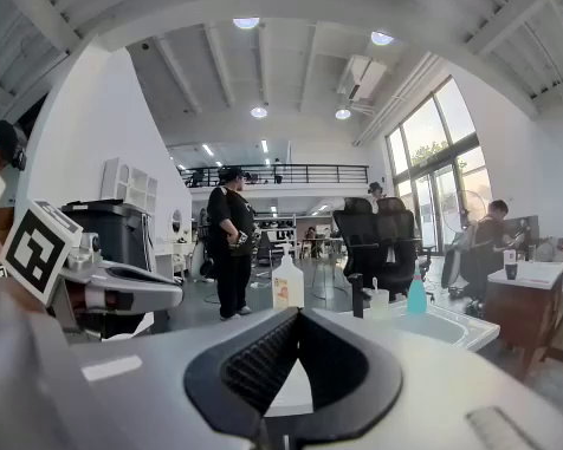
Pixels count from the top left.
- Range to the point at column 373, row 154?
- 229.3 inches.
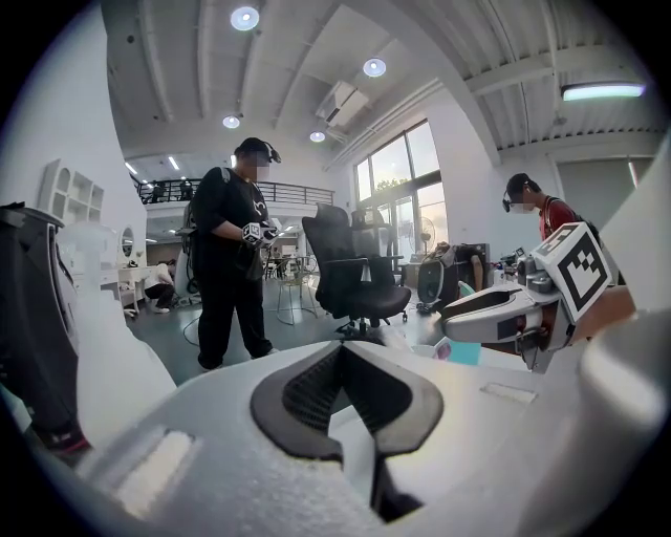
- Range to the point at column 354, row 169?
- 216.4 inches.
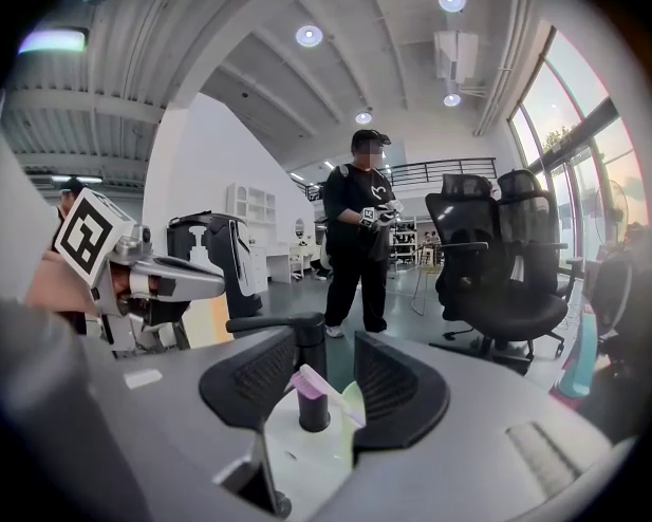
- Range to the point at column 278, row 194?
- 133.9 inches.
